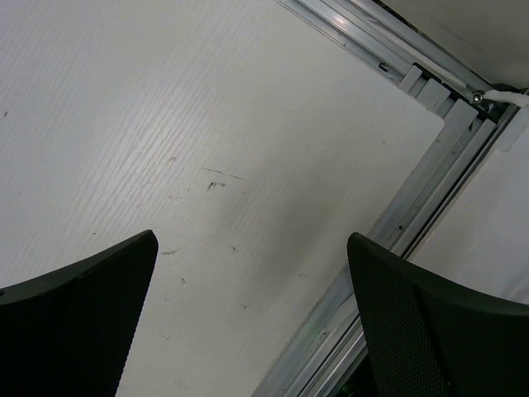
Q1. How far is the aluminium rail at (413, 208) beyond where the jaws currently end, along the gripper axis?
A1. About 9.1 centimeters, forward only.

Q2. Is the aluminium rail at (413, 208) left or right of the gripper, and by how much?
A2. About 13.4 centimeters to the right.

